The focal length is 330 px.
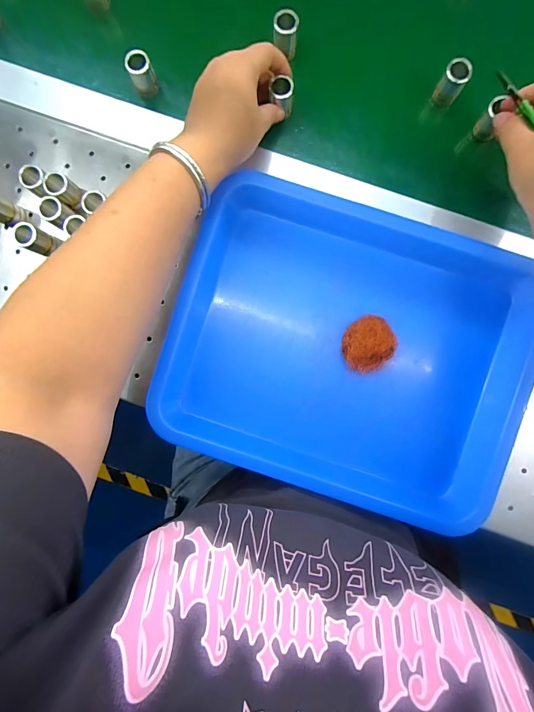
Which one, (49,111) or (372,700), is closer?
(372,700)

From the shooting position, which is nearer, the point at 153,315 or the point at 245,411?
the point at 153,315

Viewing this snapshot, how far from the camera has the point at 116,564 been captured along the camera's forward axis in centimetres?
19.0

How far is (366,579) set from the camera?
21.3 cm

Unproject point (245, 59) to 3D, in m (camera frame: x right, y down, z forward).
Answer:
(-0.017, -0.233, 0.258)

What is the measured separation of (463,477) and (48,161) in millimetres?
511

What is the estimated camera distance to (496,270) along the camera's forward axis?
29.6 centimetres

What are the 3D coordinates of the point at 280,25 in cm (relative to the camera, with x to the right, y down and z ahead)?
(1.3, -31.1, 30.8)

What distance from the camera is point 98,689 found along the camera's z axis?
0.134 m

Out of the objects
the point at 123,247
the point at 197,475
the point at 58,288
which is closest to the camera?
the point at 58,288

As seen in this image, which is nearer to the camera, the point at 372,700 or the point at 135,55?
the point at 372,700

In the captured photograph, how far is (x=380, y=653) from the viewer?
0.179 meters

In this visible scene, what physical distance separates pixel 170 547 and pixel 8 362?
0.455 feet

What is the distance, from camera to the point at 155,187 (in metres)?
0.231

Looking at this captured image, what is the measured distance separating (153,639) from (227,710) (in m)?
0.048

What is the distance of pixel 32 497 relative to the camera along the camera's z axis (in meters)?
0.161

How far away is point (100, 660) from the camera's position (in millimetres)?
140

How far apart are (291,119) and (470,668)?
440mm

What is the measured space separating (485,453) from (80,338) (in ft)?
1.136

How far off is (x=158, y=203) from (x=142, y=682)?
0.868 feet

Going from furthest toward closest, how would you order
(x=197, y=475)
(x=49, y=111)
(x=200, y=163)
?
(x=49, y=111)
(x=197, y=475)
(x=200, y=163)

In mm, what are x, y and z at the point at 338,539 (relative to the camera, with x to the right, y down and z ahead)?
(51, 132, 237)

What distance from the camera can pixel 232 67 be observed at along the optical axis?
25.5 cm
